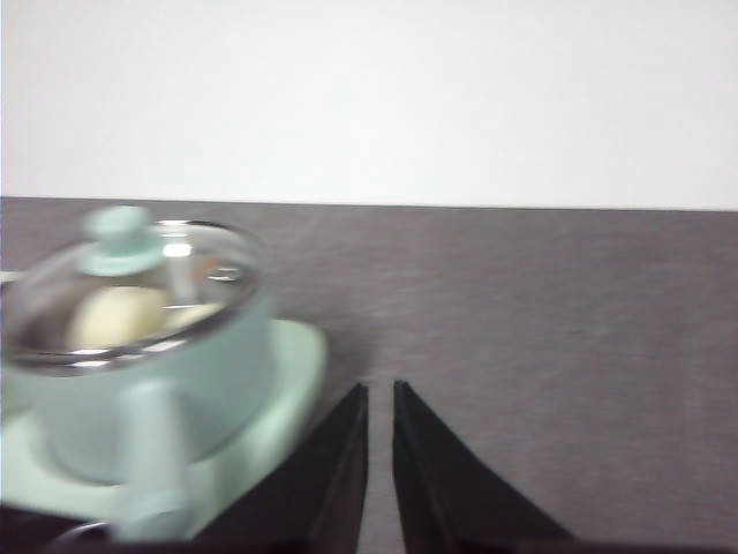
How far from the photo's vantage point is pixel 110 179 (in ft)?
2.81

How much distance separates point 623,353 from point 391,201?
0.41 m

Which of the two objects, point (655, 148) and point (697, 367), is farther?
point (655, 148)

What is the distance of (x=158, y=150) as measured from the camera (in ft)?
2.67

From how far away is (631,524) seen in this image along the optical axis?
0.31m

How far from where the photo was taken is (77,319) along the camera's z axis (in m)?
0.33

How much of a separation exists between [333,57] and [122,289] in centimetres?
47.2

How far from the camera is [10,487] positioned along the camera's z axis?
0.975 feet

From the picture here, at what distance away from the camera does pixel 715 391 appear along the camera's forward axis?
0.40 m

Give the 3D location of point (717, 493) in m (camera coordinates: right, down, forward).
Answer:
(0.213, 0.137, 0.326)

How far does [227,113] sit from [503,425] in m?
0.60

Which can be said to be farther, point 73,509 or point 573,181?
point 573,181

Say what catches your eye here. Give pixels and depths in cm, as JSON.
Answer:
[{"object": "steamer", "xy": [150, 369], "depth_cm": 26.4}, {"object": "cream-white bun", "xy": [115, 317], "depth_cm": 32.4}]

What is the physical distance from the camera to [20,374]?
262 millimetres

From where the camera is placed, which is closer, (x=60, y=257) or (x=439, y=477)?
(x=439, y=477)

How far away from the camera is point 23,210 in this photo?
2.757ft

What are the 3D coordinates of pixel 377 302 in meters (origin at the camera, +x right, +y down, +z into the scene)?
(-0.001, 0.029, 0.541)

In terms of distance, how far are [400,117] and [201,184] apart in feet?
1.11
